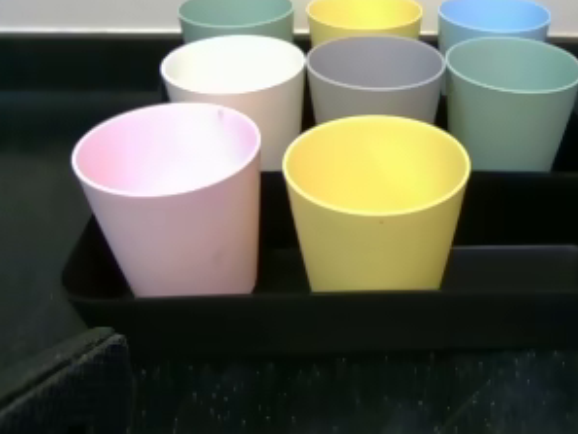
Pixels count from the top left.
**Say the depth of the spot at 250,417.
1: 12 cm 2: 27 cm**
2

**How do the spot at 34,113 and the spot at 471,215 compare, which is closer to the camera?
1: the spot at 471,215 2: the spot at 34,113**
1

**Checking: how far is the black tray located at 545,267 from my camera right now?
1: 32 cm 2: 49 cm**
1

